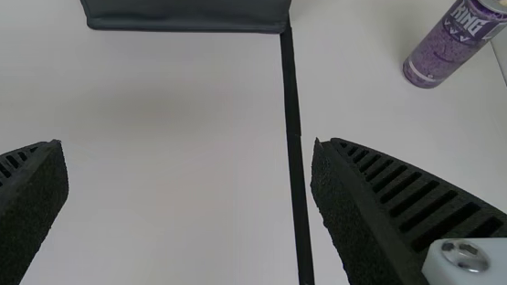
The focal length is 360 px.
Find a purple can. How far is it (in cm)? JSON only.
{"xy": [453, 40], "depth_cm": 41.6}
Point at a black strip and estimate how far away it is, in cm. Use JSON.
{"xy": [297, 163], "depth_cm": 45.5}
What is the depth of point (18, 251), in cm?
8.4
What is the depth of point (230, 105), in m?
0.488
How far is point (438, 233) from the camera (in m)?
0.073
